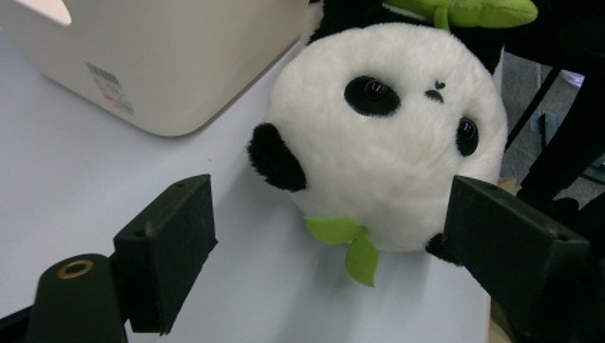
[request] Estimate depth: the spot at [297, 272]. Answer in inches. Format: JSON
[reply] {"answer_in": 7.6}
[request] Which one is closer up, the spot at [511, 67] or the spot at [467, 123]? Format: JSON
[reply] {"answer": "spot at [467, 123]"}
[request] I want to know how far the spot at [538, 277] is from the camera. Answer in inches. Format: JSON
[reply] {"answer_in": 2.5}
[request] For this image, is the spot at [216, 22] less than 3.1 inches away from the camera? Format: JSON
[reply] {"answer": false}
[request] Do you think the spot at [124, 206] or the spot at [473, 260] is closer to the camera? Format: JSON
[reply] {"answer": "spot at [473, 260]"}
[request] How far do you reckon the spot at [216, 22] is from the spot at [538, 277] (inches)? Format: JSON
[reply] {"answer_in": 7.3}
